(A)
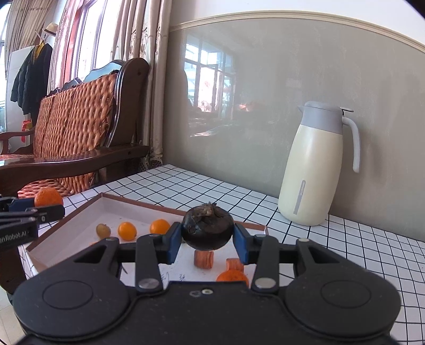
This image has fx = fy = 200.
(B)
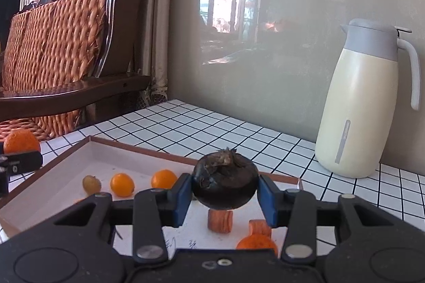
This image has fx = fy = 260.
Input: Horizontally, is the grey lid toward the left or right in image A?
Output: Right.
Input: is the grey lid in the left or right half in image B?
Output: Right.
